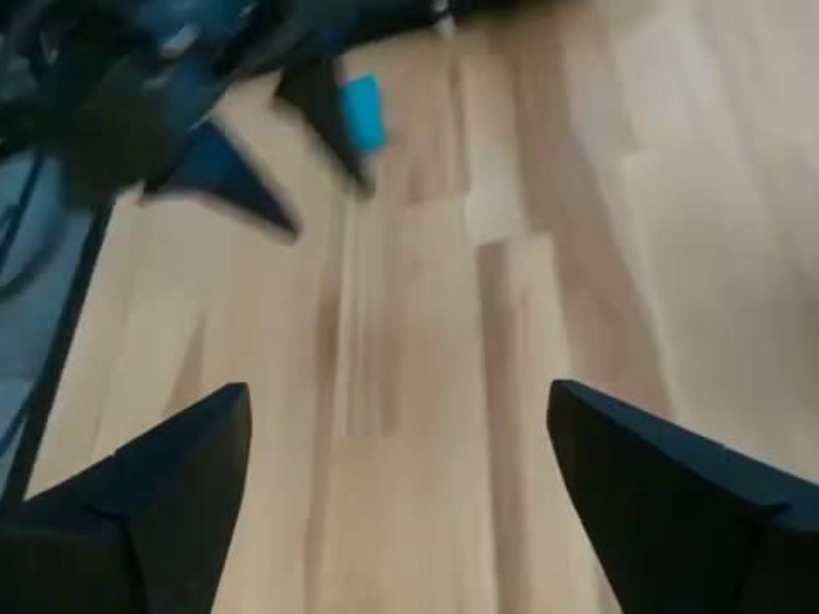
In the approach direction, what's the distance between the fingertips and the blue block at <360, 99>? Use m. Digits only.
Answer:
0.344
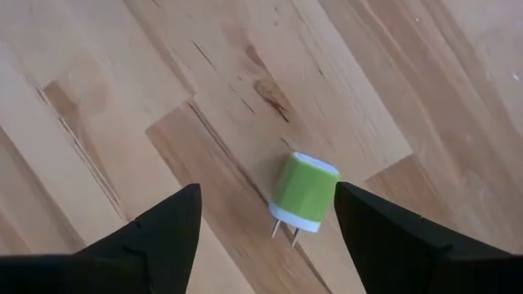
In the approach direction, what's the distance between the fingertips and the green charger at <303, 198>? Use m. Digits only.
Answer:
0.033
